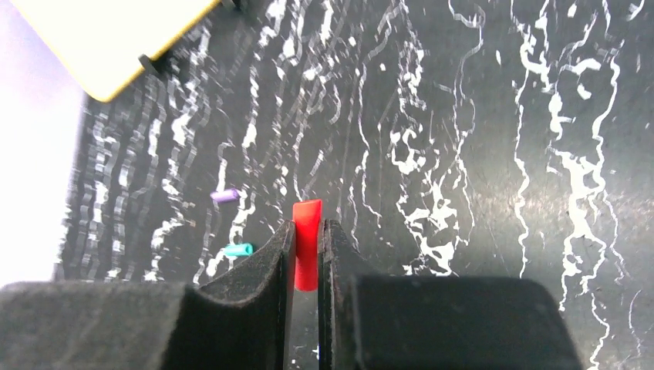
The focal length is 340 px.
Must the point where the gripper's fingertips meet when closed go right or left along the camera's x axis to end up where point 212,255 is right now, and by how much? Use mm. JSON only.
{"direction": "left", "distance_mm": 128}

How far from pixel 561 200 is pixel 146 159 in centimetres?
48.9

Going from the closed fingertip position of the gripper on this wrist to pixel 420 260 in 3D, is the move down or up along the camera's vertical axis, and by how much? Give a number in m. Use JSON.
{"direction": "down", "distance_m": 0.045}

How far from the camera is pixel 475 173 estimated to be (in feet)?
0.906

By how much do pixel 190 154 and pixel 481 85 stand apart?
0.348 metres

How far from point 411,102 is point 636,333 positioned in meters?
0.234

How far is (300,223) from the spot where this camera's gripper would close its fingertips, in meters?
0.007

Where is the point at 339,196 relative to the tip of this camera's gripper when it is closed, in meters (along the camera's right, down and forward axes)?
(0.020, -0.009, 0.180)

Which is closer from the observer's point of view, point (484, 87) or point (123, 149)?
point (484, 87)

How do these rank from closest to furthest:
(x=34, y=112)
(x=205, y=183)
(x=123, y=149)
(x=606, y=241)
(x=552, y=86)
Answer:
(x=606, y=241), (x=552, y=86), (x=205, y=183), (x=123, y=149), (x=34, y=112)

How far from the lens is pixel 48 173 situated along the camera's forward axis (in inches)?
21.97

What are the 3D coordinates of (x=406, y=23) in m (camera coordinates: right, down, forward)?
(0.076, -0.160, 0.322)

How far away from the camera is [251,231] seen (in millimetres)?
373

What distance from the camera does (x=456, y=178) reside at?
282 mm

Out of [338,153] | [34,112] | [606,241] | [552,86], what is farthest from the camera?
[34,112]

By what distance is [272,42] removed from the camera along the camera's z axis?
396mm

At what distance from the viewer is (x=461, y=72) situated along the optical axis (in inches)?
11.50

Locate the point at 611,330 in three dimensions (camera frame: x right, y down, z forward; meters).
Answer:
(0.193, 0.096, 0.224)

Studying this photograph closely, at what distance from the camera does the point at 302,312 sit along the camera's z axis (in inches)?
13.01

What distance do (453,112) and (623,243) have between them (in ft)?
0.504

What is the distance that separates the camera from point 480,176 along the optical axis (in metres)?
0.274

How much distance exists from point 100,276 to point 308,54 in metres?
0.436

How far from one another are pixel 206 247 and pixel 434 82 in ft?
1.017

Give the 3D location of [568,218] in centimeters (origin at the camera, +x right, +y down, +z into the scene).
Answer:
(17.7, 2.2, 24.3)

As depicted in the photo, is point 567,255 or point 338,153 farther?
point 338,153

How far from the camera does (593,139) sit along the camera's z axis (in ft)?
0.796

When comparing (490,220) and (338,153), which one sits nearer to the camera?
(490,220)
